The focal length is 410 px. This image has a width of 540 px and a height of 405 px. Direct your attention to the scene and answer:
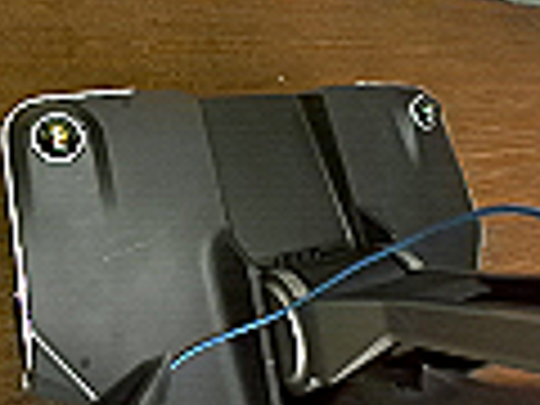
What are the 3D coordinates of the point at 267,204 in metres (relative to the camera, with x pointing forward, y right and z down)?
(0.543, -0.004, 0.003)

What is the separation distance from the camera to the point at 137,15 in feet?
2.71

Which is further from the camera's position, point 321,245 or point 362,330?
point 321,245

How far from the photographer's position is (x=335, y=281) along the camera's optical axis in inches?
14.50

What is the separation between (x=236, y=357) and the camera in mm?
426

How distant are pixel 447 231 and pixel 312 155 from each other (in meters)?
0.23

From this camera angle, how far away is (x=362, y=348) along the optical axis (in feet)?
1.15

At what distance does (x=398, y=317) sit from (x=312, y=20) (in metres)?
0.70

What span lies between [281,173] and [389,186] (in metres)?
0.16

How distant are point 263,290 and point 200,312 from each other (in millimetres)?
75

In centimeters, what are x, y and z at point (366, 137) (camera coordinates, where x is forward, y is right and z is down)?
(61.2, 13.9, -9.5)

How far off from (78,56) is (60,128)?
263 millimetres

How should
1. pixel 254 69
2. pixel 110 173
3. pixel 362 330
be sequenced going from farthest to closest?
pixel 254 69 > pixel 110 173 > pixel 362 330

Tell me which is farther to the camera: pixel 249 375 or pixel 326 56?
pixel 326 56

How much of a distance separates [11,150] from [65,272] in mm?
138

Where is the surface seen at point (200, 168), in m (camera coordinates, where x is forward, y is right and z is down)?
(0.483, -0.084, -0.040)

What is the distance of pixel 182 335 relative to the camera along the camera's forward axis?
1.388ft

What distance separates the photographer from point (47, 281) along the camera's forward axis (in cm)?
39.0

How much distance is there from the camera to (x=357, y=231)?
569 mm

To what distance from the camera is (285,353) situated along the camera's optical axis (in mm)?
400

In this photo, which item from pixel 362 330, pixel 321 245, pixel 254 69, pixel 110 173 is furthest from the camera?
pixel 254 69

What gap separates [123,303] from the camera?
1.350 ft

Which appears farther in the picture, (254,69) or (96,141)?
(254,69)
